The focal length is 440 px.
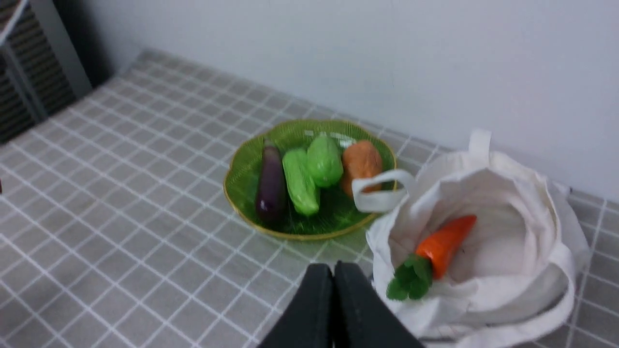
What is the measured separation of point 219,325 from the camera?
0.47 metres

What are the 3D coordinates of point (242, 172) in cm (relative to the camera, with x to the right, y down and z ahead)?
(-9.0, -0.8, 59.2)

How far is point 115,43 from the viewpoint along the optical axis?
989 mm

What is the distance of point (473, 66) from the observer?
1.904ft

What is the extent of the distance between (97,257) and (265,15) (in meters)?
0.44

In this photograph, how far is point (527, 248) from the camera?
19.07 inches

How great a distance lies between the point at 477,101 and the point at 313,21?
0.27 metres

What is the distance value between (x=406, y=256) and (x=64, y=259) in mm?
408

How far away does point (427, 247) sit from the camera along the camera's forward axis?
0.47 m

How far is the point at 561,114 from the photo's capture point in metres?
0.56

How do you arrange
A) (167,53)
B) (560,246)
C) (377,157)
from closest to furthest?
(560,246) < (377,157) < (167,53)

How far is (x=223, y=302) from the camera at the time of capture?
48.6 centimetres

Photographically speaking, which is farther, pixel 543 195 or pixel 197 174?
pixel 197 174

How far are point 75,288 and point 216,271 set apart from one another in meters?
0.16

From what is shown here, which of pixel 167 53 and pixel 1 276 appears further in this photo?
pixel 167 53

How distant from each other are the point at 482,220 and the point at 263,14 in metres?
0.46

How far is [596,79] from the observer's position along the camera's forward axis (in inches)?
20.09

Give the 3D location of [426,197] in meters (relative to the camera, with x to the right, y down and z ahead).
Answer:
(0.132, 0.021, 0.493)

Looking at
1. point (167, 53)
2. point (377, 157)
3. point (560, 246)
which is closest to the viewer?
point (560, 246)

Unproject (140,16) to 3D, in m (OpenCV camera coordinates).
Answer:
(-0.335, -0.323, 0.877)

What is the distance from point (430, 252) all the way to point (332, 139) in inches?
8.62

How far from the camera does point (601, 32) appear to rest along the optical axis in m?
0.48

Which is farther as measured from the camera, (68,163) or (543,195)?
(68,163)
